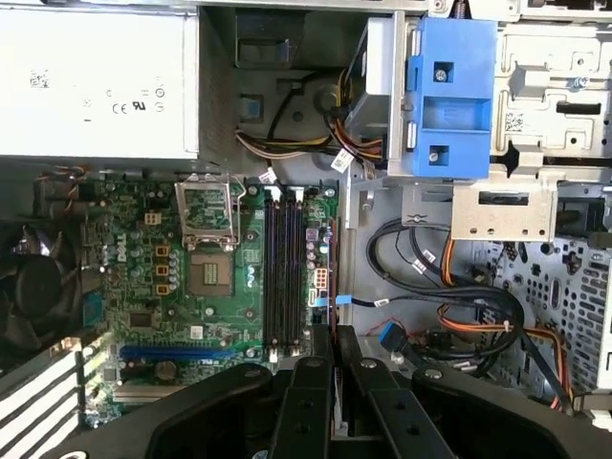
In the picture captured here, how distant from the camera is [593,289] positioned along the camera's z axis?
0.237 m

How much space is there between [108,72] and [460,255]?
0.335 metres

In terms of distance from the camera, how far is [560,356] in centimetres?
24.6

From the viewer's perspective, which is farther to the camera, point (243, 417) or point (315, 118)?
point (315, 118)

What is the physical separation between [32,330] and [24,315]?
1.4cm

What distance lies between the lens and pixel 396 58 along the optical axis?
20.1cm

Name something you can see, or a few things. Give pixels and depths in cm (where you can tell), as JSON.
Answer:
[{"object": "ram", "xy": [334, 277]}, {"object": "blue drive bracket", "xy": [449, 96], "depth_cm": 19.8}]

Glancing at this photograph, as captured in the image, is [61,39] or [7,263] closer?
[61,39]

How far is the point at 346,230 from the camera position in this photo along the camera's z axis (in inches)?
14.63

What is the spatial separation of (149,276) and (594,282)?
0.354 meters

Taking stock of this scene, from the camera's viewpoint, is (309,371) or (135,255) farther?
(135,255)

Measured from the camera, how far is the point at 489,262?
370 mm

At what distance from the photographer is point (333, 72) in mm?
347

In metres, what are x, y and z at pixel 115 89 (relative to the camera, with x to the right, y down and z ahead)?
(-0.105, -0.079, 0.205)

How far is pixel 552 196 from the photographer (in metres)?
0.214

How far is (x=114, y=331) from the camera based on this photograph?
364mm

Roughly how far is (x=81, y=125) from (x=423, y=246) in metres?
0.301

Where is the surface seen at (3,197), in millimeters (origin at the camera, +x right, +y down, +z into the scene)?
(-204, -25, 251)
